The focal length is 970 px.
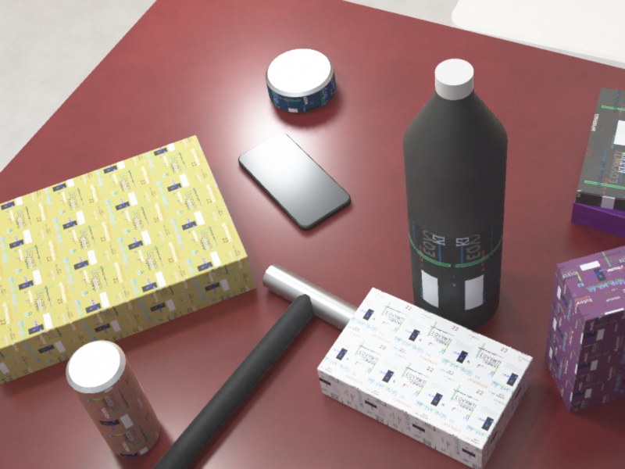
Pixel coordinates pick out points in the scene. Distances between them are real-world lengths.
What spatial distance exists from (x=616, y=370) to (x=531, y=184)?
28.2 centimetres

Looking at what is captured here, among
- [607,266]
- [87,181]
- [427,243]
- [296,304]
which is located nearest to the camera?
[607,266]

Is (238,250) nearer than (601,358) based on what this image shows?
No

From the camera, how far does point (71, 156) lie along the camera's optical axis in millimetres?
1200

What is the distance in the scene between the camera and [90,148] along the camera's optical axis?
1204 millimetres

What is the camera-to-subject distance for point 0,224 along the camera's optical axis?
3.499ft

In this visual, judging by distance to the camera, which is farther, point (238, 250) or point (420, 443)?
point (238, 250)

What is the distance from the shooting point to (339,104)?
47.23 inches

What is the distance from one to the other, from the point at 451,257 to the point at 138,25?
0.665m

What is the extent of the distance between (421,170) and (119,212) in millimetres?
391

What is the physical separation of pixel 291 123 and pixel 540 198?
1.035 feet

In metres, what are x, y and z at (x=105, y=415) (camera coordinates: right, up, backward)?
(-0.184, -0.161, -0.864)

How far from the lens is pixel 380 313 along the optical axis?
947 millimetres

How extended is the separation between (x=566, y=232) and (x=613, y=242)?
0.049 meters

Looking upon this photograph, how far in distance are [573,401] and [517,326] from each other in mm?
107

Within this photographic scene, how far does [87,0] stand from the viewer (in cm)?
283.5

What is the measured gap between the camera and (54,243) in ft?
3.413

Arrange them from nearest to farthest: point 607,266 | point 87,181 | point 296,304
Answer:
point 607,266
point 296,304
point 87,181

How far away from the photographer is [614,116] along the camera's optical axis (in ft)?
3.489

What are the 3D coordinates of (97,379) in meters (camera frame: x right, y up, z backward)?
(-0.185, -0.124, -0.837)

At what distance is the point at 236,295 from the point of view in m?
1.038

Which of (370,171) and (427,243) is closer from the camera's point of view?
(427,243)

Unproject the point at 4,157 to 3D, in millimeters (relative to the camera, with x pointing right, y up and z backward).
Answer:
(-782, 195, -2471)
